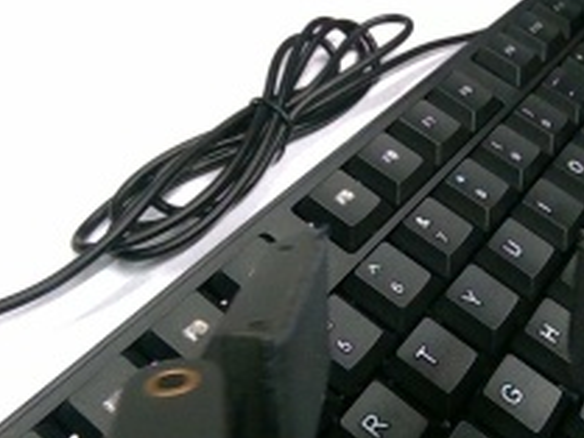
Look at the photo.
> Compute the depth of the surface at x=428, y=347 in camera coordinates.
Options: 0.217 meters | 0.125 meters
0.125 meters
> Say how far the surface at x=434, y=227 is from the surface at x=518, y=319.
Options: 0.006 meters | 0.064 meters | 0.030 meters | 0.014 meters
0.030 meters
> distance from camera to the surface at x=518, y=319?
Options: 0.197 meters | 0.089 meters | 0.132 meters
0.132 meters
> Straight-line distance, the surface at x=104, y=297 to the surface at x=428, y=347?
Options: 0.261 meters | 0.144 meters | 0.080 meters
0.080 meters
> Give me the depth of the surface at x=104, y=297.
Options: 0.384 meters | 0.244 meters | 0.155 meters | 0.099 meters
0.155 meters
